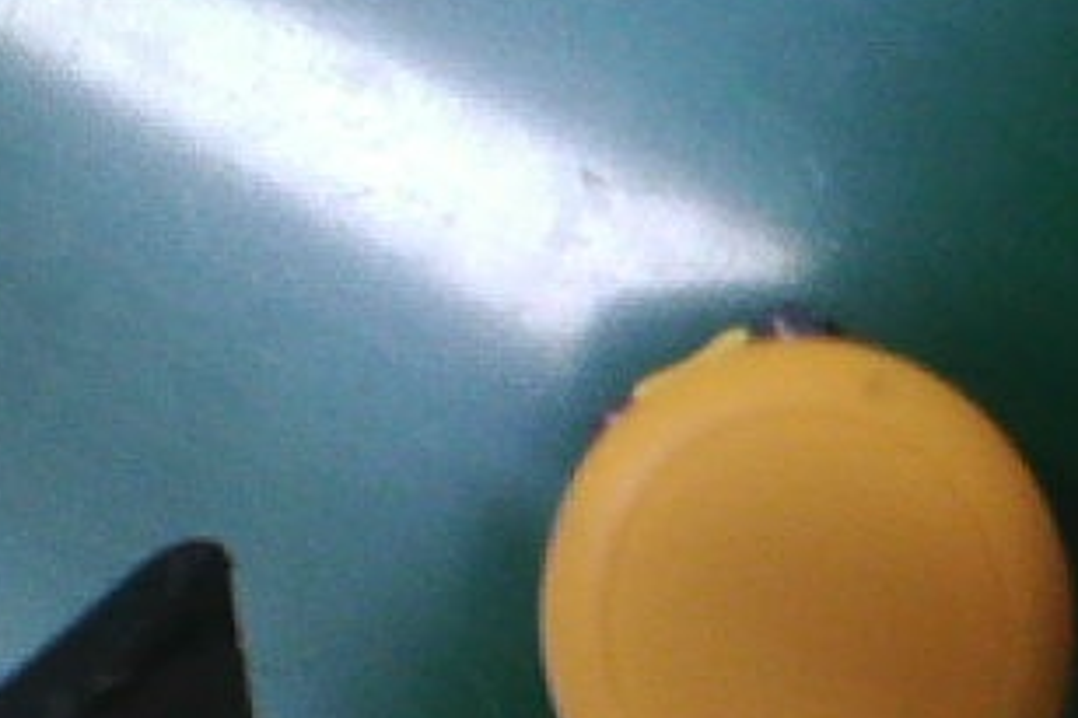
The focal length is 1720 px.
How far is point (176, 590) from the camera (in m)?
0.103
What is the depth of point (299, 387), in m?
0.201
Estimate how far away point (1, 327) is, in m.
0.202
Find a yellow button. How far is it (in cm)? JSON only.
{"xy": [803, 579], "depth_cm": 14.6}
